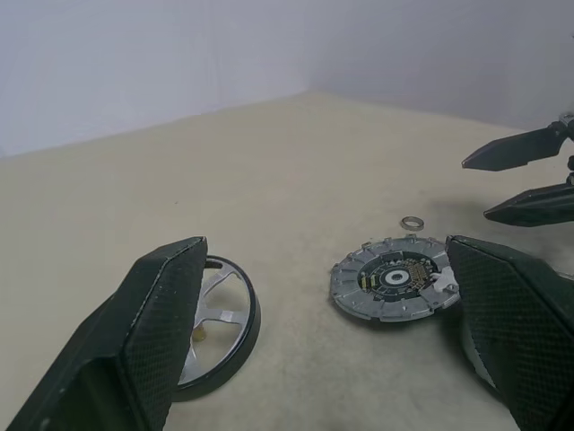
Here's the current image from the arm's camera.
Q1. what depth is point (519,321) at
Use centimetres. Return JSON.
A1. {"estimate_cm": 6.9}

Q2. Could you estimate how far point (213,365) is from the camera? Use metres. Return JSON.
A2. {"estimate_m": 0.169}

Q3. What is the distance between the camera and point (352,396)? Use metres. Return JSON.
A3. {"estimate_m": 0.154}

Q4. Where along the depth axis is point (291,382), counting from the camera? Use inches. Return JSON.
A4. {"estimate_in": 6.4}

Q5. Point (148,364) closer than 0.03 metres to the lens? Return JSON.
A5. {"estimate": false}

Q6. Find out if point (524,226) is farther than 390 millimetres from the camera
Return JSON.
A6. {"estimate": false}

